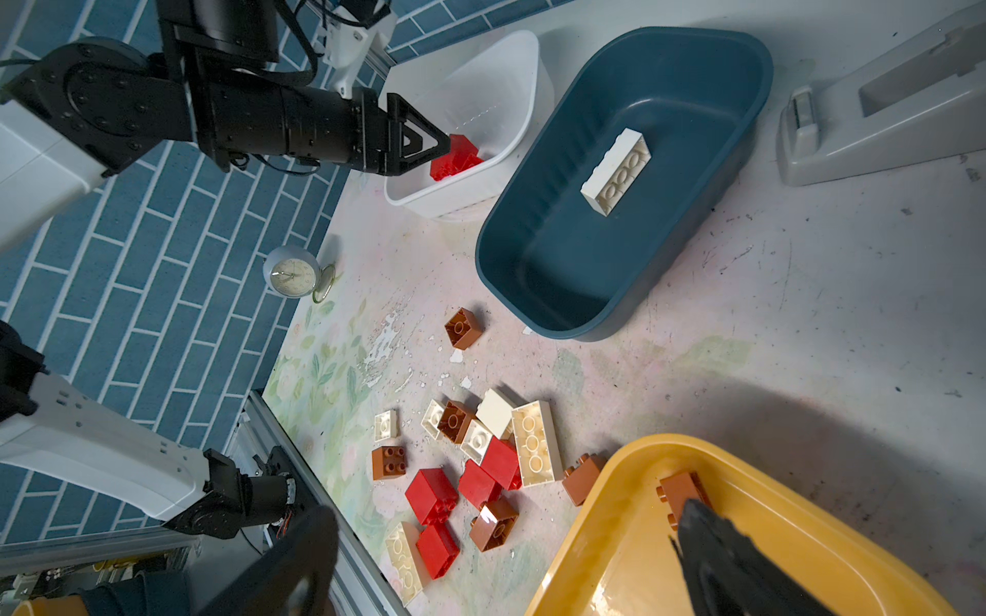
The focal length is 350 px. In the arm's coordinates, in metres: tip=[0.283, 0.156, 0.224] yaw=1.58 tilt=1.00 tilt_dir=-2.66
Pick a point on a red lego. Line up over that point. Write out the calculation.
Red lego: at (433, 497)
Spot straight below the gripper: (655, 490)
Gap right in the picture ≈ -0.211 m
Gap up in the picture ≈ -0.011 m
Picture right, in the arm's axes = (cos(yaw), sin(yaw)) = (cos(1.58), sin(1.58)) = (-0.009, 1.000)
Picture up, in the arm's axes = (-sin(yaw), cos(yaw)) = (-1.000, -0.009)
Move = gap right × picture right + gap up × picture up = -0.211 × (-0.009, 1.000) + (-0.011) × (-1.000, -0.009) = (0.013, -0.211) m
Target = tip + move = (0.283, 0.156) + (0.013, -0.211) = (0.296, -0.055) m
Length of the move = √(0.013² + (-0.211)²) = 0.211 m
Lined up to begin with (within 0.02 m)? 0.211 ≥ 0.02, so no
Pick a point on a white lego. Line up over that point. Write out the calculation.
White lego: at (621, 165)
Spot straight below the gripper: (655, 490)
Gap right in the picture ≈ 0.014 m (as if seen from straight overhead; perspective puts the point's pixel left of the landing spot)
Gap up in the picture ≈ 0.252 m
Picture right, in the arm's axes = (cos(yaw), sin(yaw)) = (cos(1.58), sin(1.58)) = (-0.009, 1.000)
Picture up, in the arm's axes = (-sin(yaw), cos(yaw)) = (-1.000, -0.009)
Move = gap right × picture right + gap up × picture up = 0.014 × (-0.009, 1.000) + 0.252 × (-1.000, -0.009) = (-0.252, 0.012) m
Target = tip + move = (0.283, 0.156) + (-0.252, 0.012) = (0.031, 0.168) m
Length of the move = √((-0.252)² + 0.012²) = 0.252 m
Lined up to begin with (within 0.02 m)? 0.252 ≥ 0.02, so no
